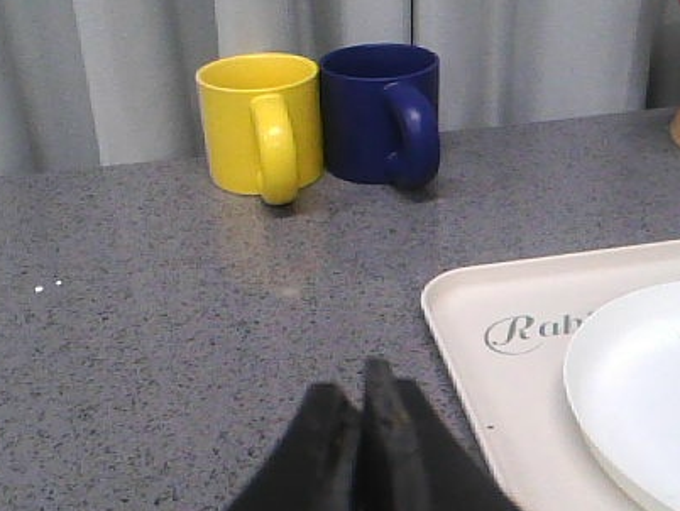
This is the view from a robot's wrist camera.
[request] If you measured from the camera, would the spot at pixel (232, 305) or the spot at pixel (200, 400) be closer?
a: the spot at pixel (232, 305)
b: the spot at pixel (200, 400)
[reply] b
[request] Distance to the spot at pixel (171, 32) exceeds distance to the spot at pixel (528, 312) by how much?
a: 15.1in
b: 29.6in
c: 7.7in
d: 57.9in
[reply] c
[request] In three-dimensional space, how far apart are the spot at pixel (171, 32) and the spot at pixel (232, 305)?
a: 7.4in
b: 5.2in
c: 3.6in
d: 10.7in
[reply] d
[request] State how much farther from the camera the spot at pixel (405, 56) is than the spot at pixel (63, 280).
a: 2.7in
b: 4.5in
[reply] b
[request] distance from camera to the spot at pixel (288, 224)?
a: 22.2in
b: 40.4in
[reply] a
